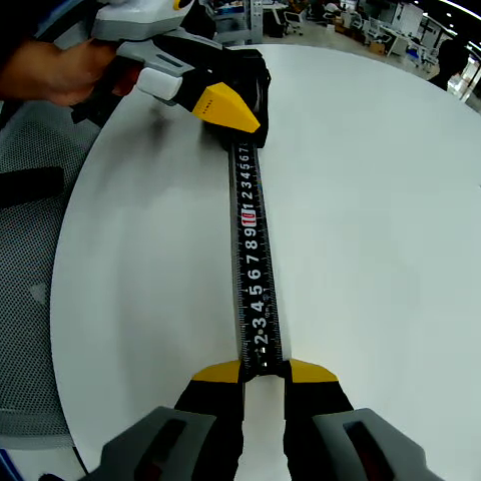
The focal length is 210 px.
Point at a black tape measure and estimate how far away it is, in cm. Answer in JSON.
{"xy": [261, 351], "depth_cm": 10.7}
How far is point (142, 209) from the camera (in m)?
0.17
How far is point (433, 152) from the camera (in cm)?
19.7
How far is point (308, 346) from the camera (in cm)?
13.6
